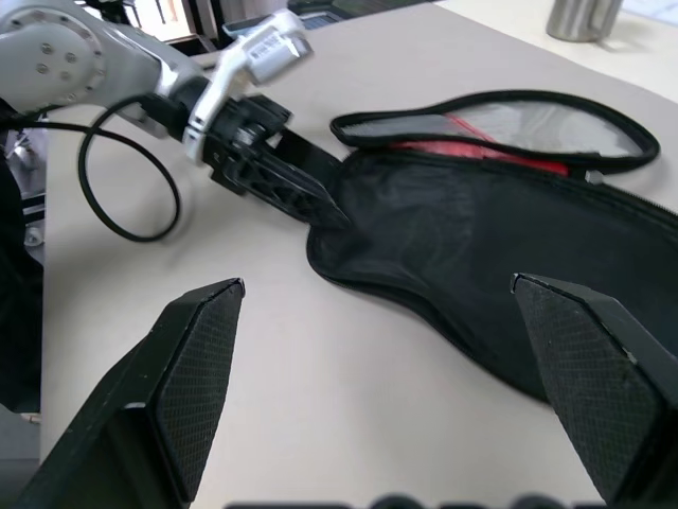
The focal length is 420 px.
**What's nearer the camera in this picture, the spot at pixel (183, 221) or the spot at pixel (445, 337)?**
The spot at pixel (445, 337)

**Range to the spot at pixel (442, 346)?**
24.4 cm

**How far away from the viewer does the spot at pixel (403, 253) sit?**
28.1 cm

